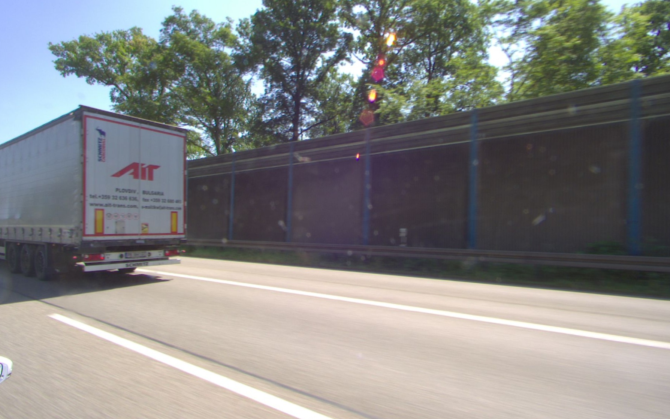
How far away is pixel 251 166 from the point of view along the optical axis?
1816cm

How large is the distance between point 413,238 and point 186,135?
25.7 ft

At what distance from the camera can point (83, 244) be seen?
807cm

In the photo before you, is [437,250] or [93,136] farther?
[437,250]

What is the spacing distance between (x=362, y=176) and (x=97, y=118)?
28.7 feet

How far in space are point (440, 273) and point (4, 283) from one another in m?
11.7

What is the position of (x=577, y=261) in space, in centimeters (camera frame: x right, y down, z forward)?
(585, 121, 881)

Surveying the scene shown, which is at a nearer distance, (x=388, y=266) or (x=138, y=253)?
(x=138, y=253)

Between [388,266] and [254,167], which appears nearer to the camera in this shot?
[388,266]

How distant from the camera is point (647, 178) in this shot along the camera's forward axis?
915 cm

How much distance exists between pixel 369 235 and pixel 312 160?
4.20 metres

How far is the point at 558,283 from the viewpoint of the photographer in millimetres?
9153

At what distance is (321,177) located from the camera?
15.4 m

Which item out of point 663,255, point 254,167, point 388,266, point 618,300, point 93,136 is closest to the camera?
point 618,300

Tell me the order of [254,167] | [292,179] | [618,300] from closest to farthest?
[618,300], [292,179], [254,167]

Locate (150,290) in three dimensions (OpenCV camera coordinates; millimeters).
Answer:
(-4226, 1774, 8406)

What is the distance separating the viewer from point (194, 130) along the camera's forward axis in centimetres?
1018

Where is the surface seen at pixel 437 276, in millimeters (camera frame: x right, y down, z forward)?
(2913, 1819, 10384)

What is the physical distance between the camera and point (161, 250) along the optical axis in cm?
982

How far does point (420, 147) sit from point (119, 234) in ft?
31.2

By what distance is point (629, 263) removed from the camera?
8224 mm

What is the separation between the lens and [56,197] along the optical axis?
9.17 meters

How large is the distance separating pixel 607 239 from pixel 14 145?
1743 centimetres
